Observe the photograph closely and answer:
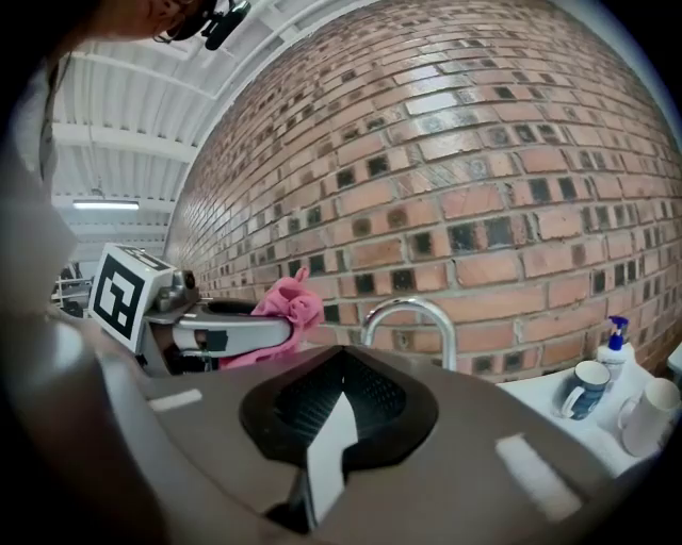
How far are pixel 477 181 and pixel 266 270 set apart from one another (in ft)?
1.91

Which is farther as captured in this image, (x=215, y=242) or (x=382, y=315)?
(x=215, y=242)

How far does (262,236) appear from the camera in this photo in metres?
0.49

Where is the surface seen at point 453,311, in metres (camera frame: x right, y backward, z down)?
(0.197, -0.250, 0.076)

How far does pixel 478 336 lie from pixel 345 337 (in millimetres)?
279

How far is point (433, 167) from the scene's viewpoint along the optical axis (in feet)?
0.81

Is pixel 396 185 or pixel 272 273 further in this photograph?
pixel 272 273

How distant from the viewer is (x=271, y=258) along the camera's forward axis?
0.48m

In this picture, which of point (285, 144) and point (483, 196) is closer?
point (483, 196)

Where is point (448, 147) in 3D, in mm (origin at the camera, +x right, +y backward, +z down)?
(196, -227, -229)

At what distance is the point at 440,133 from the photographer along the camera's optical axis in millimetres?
228

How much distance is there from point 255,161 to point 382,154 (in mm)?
510

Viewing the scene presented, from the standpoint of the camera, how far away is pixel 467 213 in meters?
0.23

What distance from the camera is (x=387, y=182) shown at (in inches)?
11.47

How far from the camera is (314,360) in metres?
0.08

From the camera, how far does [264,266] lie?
0.50m

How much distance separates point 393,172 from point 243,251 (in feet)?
1.89
